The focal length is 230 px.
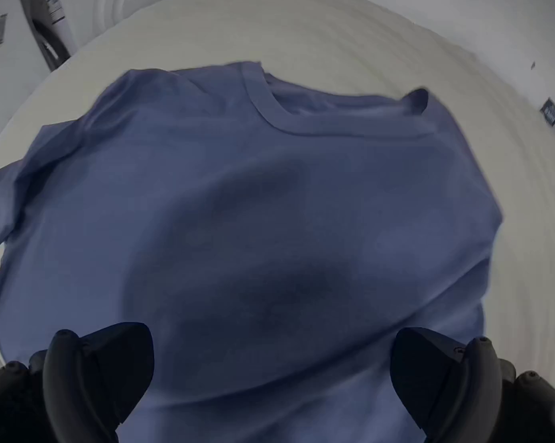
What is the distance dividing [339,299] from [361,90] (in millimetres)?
192

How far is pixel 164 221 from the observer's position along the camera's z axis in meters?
0.127

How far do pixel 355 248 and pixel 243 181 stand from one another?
77 mm

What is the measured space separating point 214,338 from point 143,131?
159mm

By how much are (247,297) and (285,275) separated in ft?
0.076

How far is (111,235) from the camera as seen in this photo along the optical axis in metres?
0.123

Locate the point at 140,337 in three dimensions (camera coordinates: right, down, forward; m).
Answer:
(-0.055, 0.047, 0.073)

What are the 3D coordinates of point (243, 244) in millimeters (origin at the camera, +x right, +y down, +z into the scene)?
(-19, 13, 124)

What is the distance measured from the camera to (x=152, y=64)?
192mm

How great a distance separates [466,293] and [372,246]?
0.088 meters

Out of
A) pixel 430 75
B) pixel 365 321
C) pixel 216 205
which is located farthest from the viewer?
pixel 430 75

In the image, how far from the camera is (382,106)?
16.6 cm

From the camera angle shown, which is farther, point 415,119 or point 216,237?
point 415,119

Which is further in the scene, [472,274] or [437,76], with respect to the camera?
[437,76]

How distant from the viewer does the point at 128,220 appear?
4.95 inches

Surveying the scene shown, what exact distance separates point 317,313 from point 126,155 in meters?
0.171

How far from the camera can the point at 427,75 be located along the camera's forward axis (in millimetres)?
237

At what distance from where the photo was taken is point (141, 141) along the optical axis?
0.148 metres

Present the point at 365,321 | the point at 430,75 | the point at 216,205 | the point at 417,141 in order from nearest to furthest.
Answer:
the point at 365,321
the point at 216,205
the point at 417,141
the point at 430,75

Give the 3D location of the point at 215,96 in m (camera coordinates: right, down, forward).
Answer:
(-0.052, -0.106, 0.168)

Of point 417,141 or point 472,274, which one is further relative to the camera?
point 417,141

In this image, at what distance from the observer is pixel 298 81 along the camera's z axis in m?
0.184

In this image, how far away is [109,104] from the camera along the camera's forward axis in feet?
0.488
